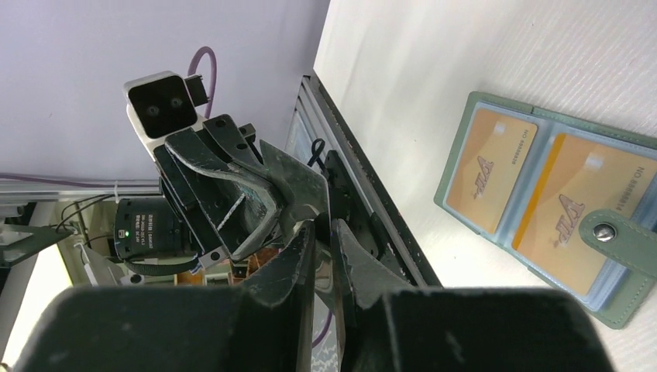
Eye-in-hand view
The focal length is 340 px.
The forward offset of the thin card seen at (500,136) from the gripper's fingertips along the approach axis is 4.1 inches.
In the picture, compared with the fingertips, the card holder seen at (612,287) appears lower.
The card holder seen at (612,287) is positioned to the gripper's right.
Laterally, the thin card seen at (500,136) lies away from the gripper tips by 5.1 inches to the right.
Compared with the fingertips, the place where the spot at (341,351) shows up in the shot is lower.
